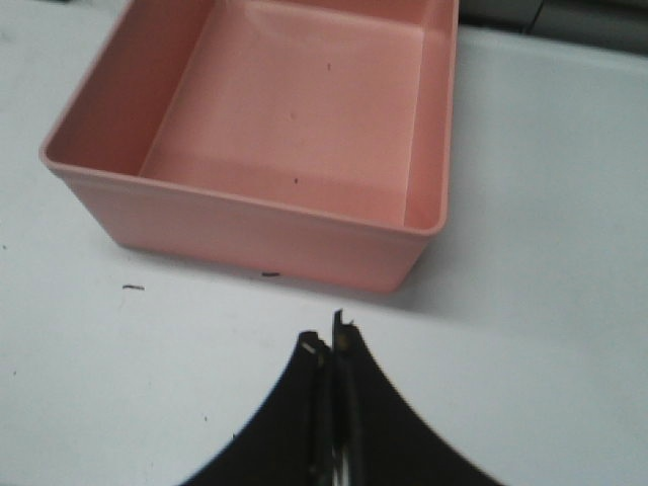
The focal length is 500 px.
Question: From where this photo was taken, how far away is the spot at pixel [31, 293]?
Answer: ~0.349 metres.

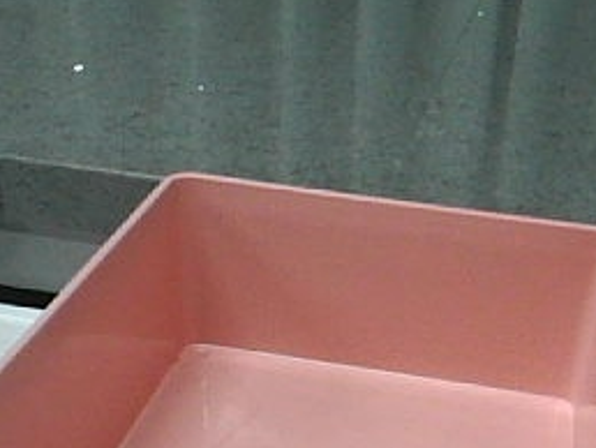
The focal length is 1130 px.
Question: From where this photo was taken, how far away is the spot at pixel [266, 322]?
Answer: ~0.617 metres.

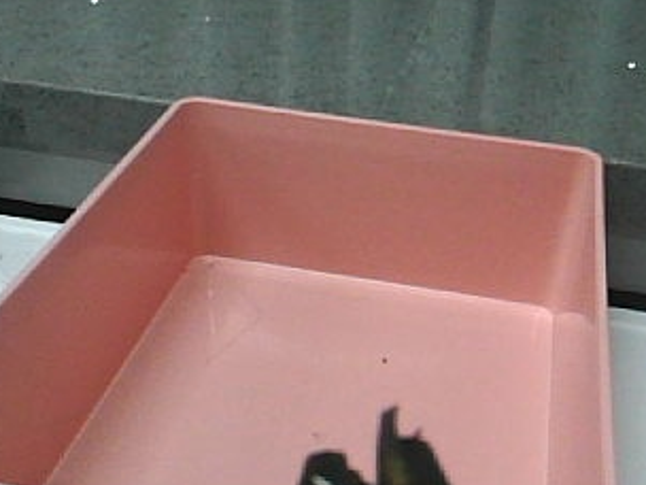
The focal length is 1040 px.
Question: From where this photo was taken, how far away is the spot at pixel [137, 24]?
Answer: ~0.724 metres.

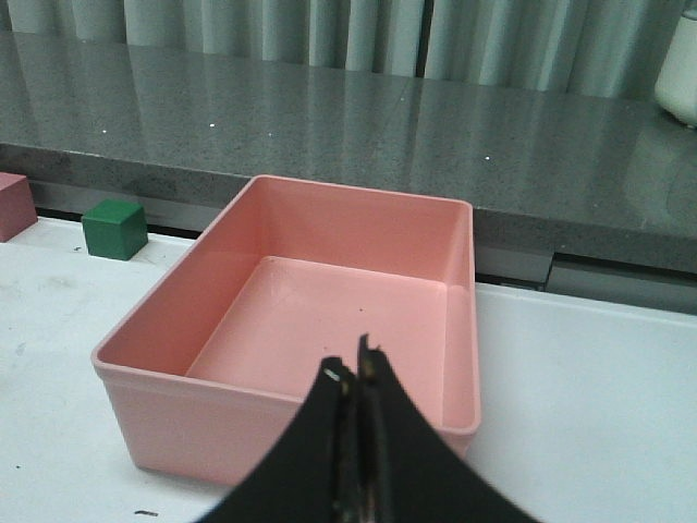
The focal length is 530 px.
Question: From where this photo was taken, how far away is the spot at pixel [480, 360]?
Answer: ~0.501 metres.

